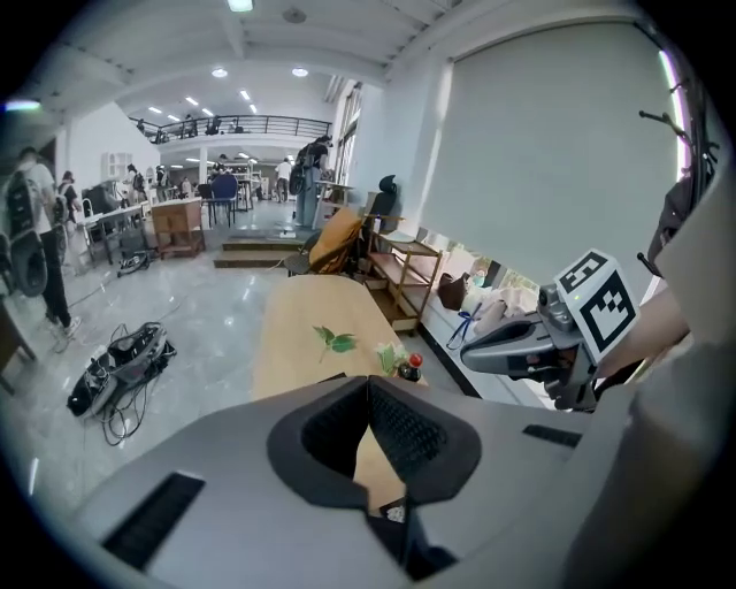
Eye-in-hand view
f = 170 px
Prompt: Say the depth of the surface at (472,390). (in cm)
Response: 93.3 cm

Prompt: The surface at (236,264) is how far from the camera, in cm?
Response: 174.4 cm

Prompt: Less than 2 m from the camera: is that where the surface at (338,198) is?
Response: no

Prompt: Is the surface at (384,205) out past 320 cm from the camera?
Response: no

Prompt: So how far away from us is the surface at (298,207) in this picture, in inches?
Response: 103.6 in

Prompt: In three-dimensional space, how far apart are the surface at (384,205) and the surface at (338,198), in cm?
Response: 142.2 cm

